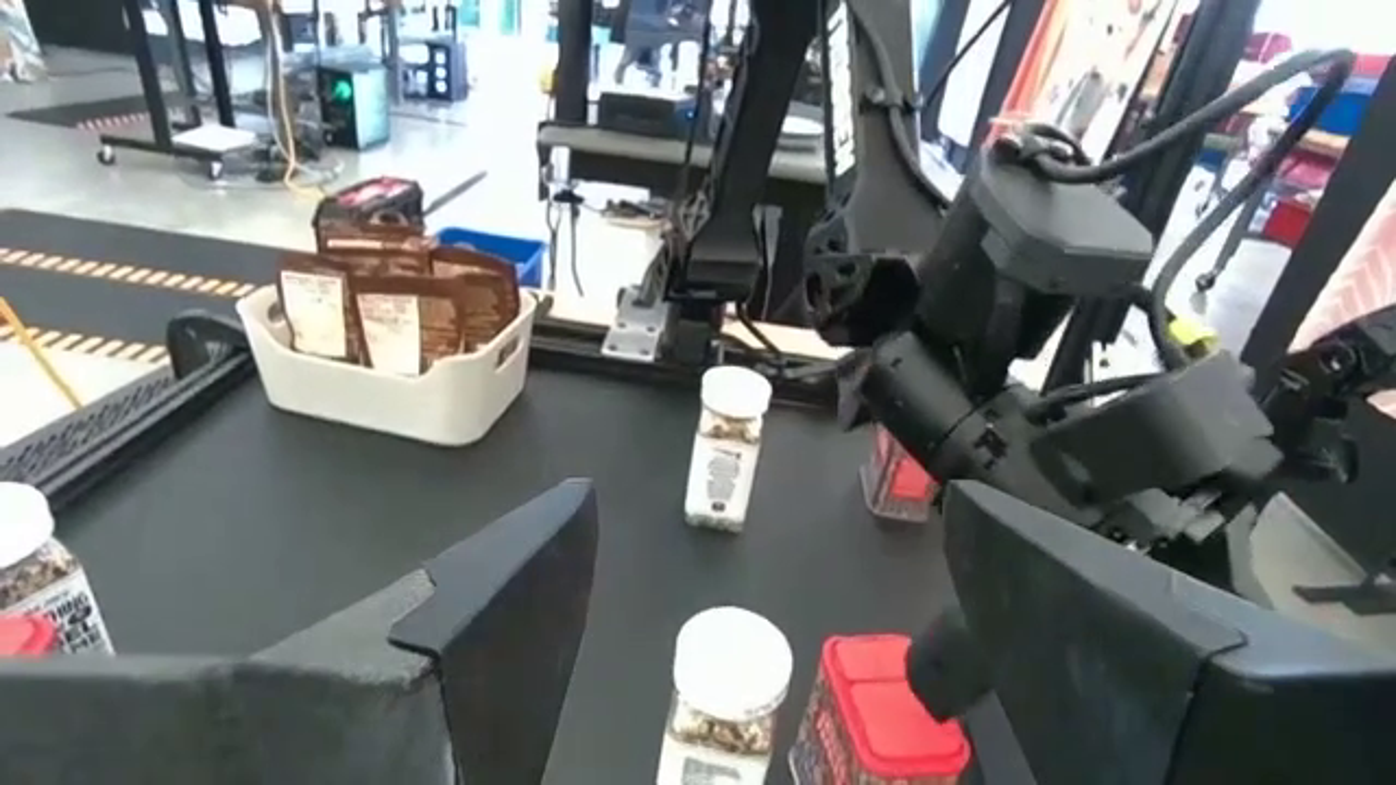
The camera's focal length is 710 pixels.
<question>Determine whether the white-lidded jar at pixel (733,384) is narrower than 3 inches. Return JSON.</question>
<answer>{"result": true}</answer>
<question>Tell me the actual length of the white-lidded jar at pixel (733,384). (Unit: inches) Return JSON.</question>
<answer>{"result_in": 4.4}</answer>
<question>The white-lidded jar at pixel (733,384) to the white bin at pixel (439,406), how far, in inches? Return JSON.</question>
<answer>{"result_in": 8.7}</answer>
